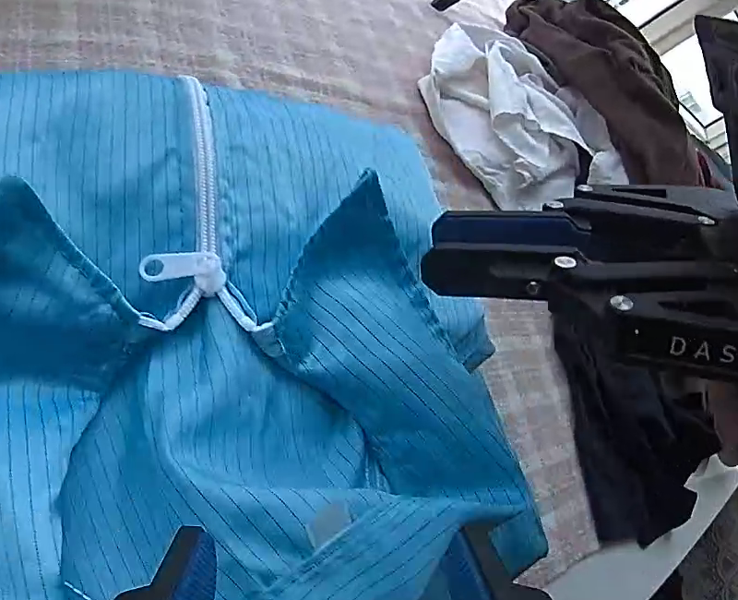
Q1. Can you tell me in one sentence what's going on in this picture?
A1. A blue pinstriped garment with a partly open white zipper lies on a pale checked cloth, with robotic grippers around it and other clothes piled to the right.

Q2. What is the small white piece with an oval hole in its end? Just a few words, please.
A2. A zipper pull tab

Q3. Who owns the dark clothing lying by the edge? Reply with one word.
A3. Unknown

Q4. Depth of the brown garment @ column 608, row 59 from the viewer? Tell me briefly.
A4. 40.1 centimetres, roughly.

